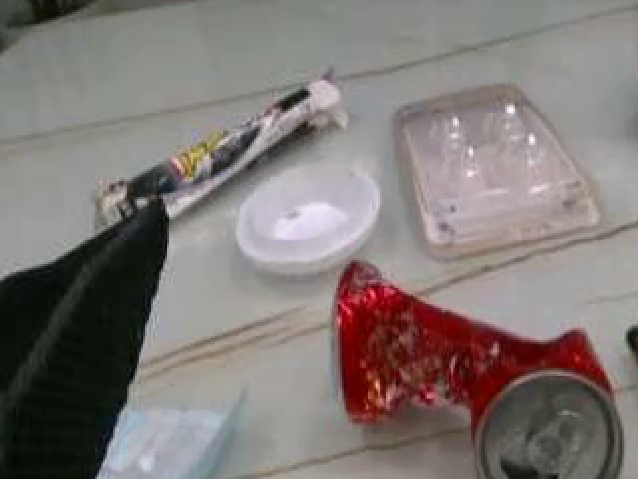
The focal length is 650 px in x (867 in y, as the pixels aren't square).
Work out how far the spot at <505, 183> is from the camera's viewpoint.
Looks like 42.0 cm.
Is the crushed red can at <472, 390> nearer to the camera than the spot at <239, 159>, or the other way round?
Looks like the crushed red can at <472, 390>.
